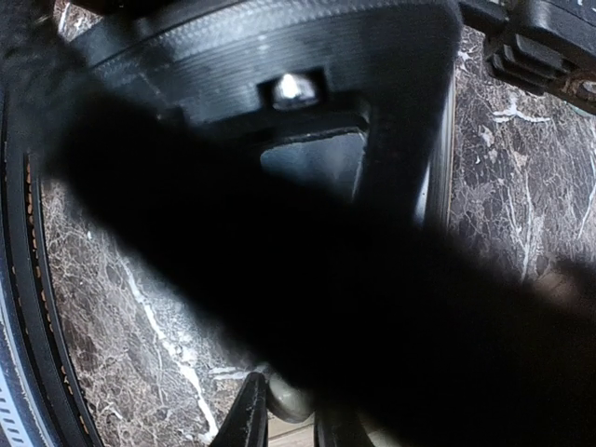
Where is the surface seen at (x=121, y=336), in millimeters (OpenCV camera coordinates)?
(-113, 75, 185)

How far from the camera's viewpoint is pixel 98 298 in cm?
18.5

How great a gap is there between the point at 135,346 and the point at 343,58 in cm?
21.0

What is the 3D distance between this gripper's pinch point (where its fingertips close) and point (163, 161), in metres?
0.078

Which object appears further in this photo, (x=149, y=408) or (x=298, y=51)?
(x=149, y=408)

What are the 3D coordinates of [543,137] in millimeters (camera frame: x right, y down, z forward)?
(211, -72, 201)

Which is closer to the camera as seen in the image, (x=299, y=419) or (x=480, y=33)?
(x=299, y=419)

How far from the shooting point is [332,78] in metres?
0.043

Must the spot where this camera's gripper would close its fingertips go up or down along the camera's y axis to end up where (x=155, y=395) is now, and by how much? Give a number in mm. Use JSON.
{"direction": "down", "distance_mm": 66}

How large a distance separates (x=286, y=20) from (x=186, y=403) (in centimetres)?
22.2

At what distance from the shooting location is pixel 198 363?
0.614 ft

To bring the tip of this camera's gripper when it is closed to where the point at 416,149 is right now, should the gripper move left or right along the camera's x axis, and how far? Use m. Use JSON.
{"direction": "right", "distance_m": 0.020}

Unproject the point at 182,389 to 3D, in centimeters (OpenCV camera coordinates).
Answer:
(-7.1, 11.0, 18.6)

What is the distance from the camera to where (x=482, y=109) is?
0.199m

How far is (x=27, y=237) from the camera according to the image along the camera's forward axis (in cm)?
18.3

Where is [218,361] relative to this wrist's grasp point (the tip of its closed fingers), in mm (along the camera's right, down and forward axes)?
(-46, 36, 94)

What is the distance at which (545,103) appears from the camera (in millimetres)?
202

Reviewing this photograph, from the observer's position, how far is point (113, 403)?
183mm

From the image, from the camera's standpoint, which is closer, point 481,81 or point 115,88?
point 115,88

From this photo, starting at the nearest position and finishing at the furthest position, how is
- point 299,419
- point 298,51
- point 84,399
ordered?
point 298,51, point 299,419, point 84,399

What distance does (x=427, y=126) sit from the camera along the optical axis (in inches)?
1.76

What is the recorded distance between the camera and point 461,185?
196 mm

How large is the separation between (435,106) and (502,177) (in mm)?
206

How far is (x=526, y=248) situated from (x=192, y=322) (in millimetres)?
246

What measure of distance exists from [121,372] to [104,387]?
22mm

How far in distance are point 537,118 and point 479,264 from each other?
0.139 m

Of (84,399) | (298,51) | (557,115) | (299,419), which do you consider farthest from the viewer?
(557,115)
